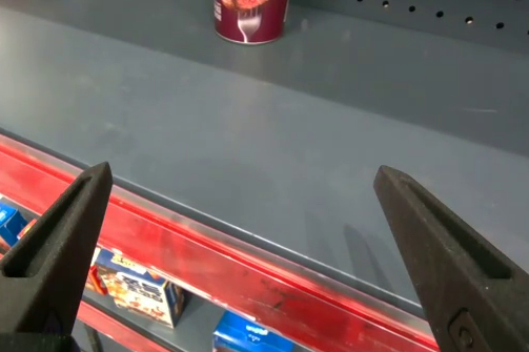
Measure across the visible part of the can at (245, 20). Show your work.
True span ≈ 6.1 cm
Opposite edges: (215, 20), (284, 20)
Span in the image = 284 - 215 = 69 px
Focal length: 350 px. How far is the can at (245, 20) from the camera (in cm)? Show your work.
Depth = focal length · true span / span in the image = 350 · 6.1 / 69 = 30.9 cm
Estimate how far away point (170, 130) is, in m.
0.226
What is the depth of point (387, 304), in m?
0.155
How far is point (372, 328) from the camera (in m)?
0.157
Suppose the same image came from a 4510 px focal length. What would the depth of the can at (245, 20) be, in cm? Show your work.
Depth = focal length · true span / span in the image = 4510 · 6.1 / 69 = 398.7 cm
